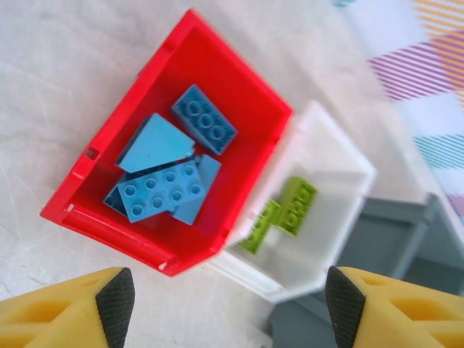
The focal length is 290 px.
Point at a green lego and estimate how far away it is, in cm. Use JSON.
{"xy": [299, 195], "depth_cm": 33.3}
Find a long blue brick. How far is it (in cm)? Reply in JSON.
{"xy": [208, 126], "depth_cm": 26.9}
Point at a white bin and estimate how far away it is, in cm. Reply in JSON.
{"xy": [288, 266], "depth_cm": 31.7}
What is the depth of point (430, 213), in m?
0.303
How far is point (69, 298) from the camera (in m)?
0.069
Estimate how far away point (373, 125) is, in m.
0.430
